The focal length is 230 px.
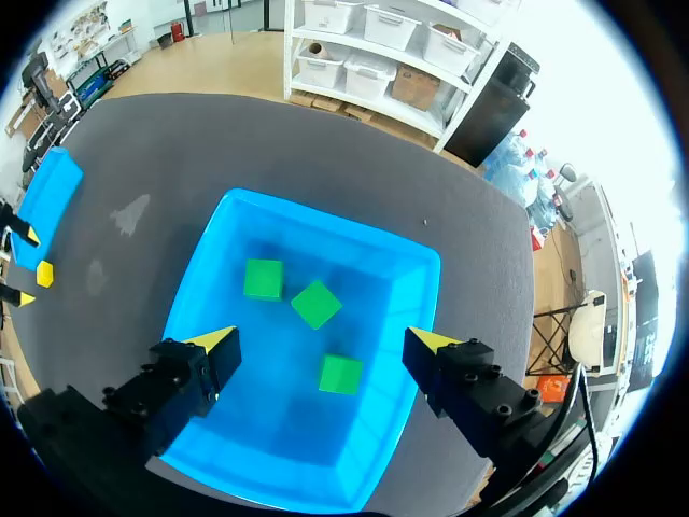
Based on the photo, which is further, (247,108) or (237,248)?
(247,108)

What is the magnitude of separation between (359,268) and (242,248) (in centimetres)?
11.0

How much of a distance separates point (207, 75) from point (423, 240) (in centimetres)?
237.6

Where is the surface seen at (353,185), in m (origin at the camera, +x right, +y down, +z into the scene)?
(0.025, -0.076, 0.252)

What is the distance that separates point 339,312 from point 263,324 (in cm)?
6.9

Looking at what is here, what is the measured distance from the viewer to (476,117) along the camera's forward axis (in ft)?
3.204

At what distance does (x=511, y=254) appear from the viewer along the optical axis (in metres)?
0.254

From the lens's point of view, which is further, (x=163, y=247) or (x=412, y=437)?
(x=163, y=247)

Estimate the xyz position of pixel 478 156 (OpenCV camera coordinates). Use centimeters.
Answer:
(99.4, -64.5, 120.6)

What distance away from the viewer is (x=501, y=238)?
26.0 cm

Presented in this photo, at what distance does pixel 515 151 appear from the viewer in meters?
0.914

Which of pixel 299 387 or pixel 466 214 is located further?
pixel 466 214

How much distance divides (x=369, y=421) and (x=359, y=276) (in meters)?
0.131

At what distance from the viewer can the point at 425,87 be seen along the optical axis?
1.023 meters

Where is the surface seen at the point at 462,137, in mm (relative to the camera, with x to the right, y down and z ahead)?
(838, -735, 1147)

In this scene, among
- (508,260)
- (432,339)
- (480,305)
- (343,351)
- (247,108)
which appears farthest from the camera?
(247,108)

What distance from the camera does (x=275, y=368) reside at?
17.6 centimetres

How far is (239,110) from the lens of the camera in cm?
28.1

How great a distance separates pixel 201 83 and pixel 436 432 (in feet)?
7.987

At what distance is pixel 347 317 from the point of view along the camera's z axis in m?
0.198

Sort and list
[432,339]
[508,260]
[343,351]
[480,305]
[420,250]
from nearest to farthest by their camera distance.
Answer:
[432,339] → [420,250] → [343,351] → [480,305] → [508,260]

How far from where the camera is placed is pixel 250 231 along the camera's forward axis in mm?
196

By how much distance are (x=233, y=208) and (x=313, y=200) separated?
3.98 inches
